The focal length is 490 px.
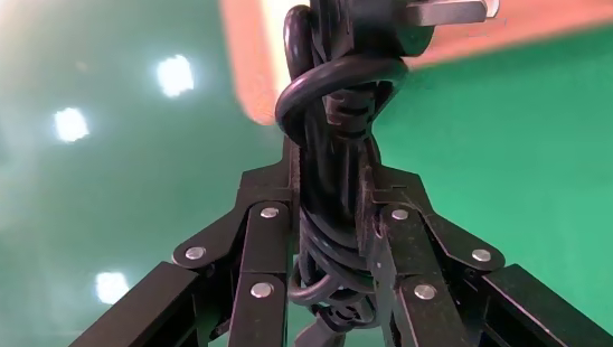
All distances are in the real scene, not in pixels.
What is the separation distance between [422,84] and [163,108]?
0.36m

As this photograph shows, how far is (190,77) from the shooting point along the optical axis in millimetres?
625

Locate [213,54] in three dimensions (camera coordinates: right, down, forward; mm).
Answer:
(-117, -149, 598)

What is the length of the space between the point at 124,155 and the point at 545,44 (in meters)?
0.58

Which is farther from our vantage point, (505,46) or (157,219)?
(157,219)

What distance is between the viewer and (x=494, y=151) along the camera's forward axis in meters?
0.45

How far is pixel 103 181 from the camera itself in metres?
0.77

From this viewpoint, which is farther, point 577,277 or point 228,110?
point 228,110

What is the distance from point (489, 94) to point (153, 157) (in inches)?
18.23

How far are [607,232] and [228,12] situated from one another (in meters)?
0.45

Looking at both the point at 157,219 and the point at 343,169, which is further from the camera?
the point at 157,219

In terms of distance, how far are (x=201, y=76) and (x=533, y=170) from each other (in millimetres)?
399

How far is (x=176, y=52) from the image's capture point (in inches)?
24.79

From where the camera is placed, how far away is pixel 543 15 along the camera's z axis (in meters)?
0.40

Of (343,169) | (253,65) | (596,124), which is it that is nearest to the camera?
(343,169)

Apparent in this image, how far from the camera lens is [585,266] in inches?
16.69

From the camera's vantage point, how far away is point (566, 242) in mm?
429

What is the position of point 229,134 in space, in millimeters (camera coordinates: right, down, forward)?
(-96, -49, 608)

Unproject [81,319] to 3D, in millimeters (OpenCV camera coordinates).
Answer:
(-406, 262, 880)

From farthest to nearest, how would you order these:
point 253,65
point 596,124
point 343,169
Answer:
point 253,65, point 596,124, point 343,169

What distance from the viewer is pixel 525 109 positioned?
0.43 m

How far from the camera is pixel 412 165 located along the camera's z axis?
1.617ft

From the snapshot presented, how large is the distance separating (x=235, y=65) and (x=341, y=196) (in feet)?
1.52
